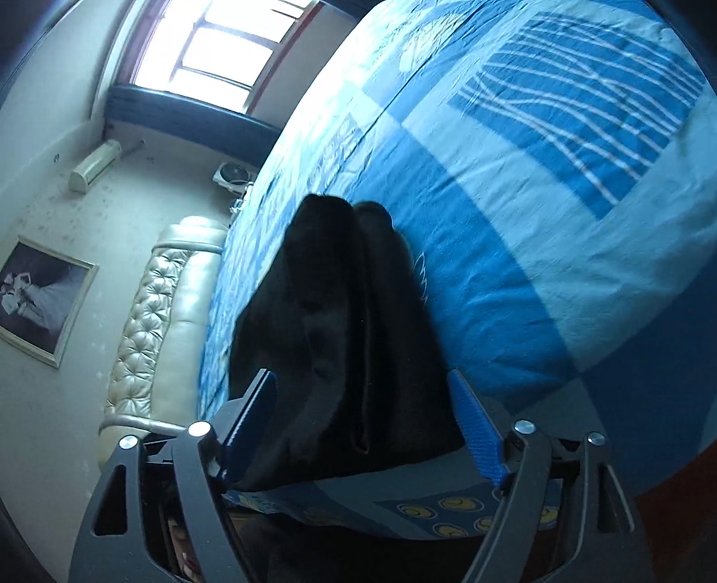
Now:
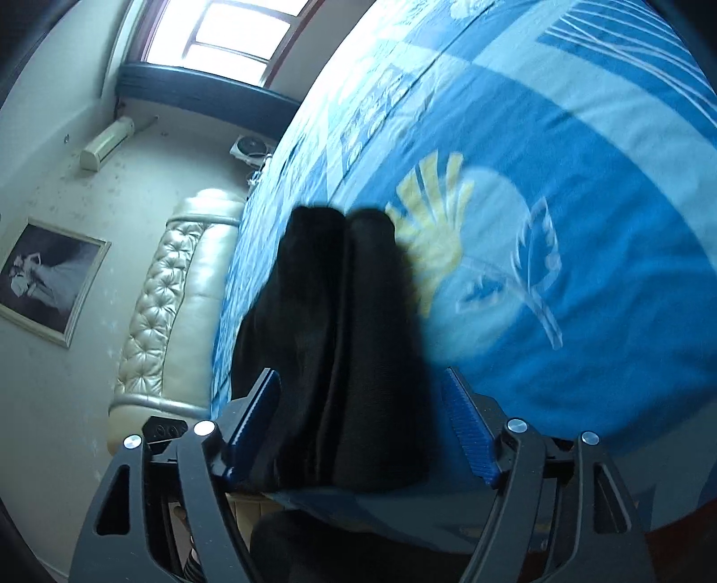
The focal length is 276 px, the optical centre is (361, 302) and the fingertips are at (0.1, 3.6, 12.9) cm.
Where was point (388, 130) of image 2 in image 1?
[338, 184]
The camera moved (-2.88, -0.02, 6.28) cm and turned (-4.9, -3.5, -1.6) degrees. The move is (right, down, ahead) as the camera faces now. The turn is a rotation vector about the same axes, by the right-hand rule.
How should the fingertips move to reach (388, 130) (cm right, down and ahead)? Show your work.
In image 1: (338, 184)
Lens distortion: too large to triangulate
Estimated depth ≈ 22.0 cm
Right of the camera ≈ 2.5 cm
Down from the camera ≈ -15.9 cm
From the fingertips = (right, down, depth) − fingertips = (2.5, -15.9, 22.0) − (0.1, 3.6, 12.9) = (2.4, -19.5, 9.1) cm
If I closed now, would that point be between the fingertips? no
